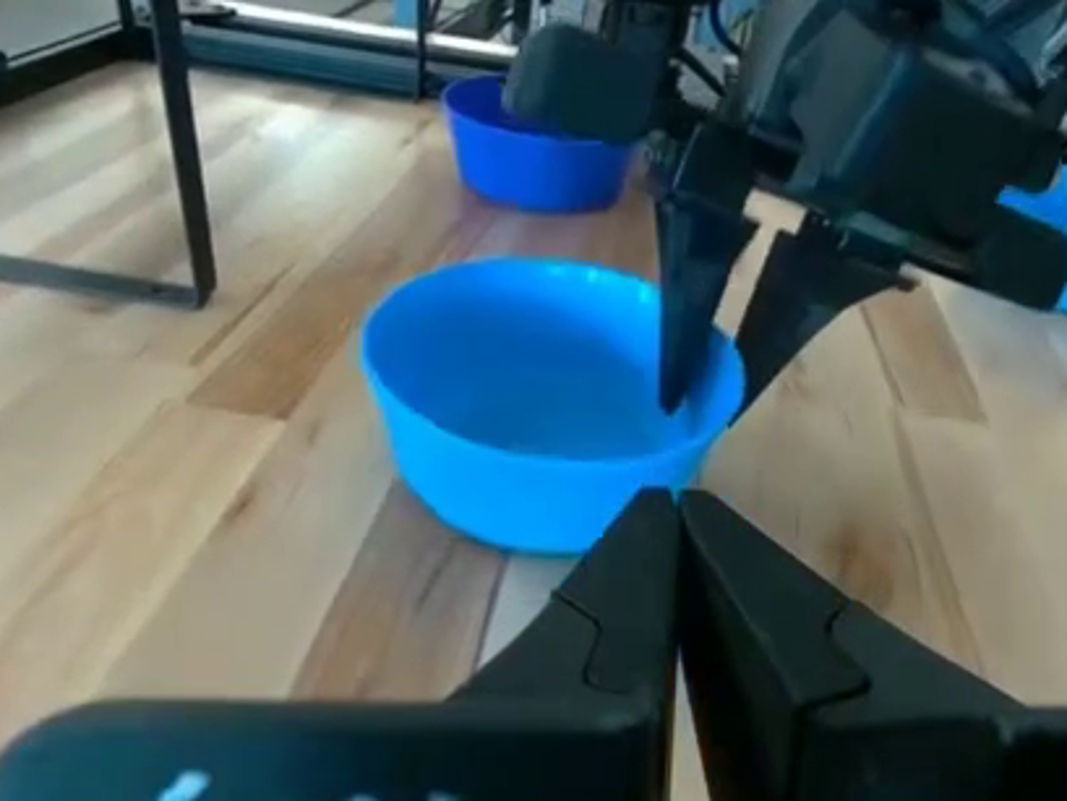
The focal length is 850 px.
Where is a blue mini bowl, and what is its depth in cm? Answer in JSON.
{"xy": [536, 170], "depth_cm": 44.5}
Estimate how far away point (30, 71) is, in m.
0.508
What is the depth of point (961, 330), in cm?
41.3
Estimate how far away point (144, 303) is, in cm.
34.2
